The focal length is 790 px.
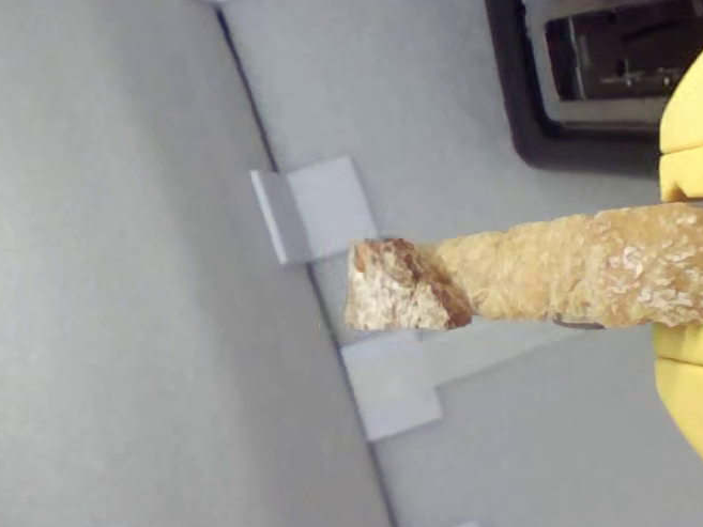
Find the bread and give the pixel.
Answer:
[594, 268]

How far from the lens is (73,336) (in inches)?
15.91

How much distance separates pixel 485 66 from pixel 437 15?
0.06 m

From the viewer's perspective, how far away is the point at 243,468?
46.6 centimetres

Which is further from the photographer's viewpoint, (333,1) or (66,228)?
(333,1)

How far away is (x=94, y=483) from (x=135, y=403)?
0.164 ft

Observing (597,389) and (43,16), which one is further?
(597,389)

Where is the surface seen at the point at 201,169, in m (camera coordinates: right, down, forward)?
(-0.103, -0.066, 0.545)

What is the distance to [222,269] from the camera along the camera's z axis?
51.7cm

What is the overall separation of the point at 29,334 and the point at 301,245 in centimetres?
26.6

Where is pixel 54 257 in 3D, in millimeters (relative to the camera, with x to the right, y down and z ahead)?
(-160, -4, 412)

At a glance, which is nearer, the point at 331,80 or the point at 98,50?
the point at 98,50

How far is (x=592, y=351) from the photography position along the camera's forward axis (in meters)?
0.66

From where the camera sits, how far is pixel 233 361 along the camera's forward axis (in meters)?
0.49

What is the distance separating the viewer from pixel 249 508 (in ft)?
1.51

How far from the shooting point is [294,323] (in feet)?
1.86

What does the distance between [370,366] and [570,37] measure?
270mm

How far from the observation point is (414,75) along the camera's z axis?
0.69m
